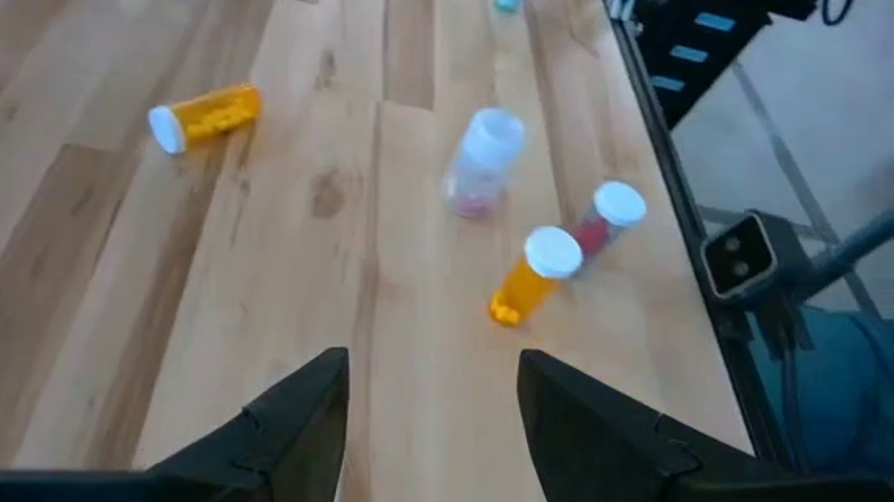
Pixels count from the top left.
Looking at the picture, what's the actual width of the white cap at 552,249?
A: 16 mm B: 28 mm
B
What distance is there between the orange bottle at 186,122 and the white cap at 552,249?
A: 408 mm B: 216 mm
B
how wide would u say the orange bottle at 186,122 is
24 mm
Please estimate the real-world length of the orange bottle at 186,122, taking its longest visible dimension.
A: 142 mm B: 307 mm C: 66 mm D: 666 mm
C
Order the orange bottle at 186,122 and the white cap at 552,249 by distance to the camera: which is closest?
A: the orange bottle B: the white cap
B
